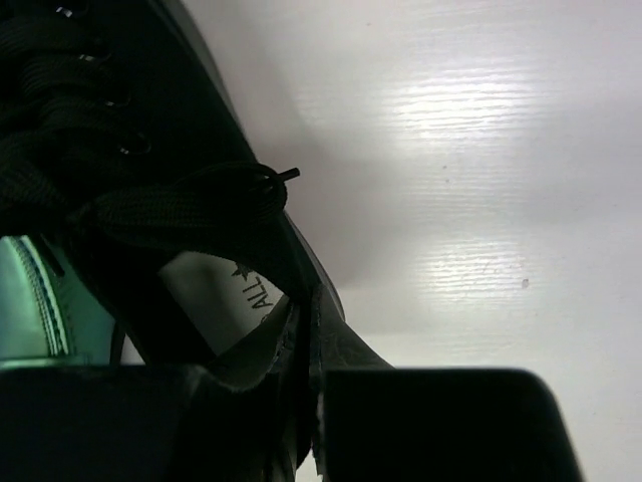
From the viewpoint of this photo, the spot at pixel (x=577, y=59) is 20 centimeters away.
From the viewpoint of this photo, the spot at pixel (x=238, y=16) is 21 centimeters away.
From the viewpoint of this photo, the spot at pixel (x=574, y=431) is 25 centimeters away.
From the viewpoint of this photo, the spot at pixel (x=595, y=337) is 23 centimeters away.
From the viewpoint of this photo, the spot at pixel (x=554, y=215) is 22 centimeters away.
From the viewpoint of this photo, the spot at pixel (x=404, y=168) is 22 centimeters away.
